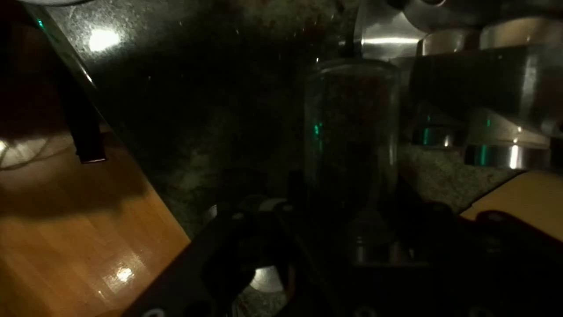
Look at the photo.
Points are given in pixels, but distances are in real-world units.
A straight line from the point at (42,130) to the point at (373,213) would be 126 cm long.
Of the two, the point at (373,213) and the point at (444,64), the one nearest the camera is the point at (373,213).
A straight line from the point at (444,64) to the point at (27,263) would be 144 cm long.
From the lens, the point at (218,23) is about 26 cm away.
The point at (213,245) has a depth from the camera of 10 cm.
The point at (42,130) lies at roughly 107 cm from the camera.
From where the picture was taken, the point at (27,263) is about 114 cm away.
Measured in 3D, the distance from the point at (218,23) to the point at (374,167) is 19 cm.
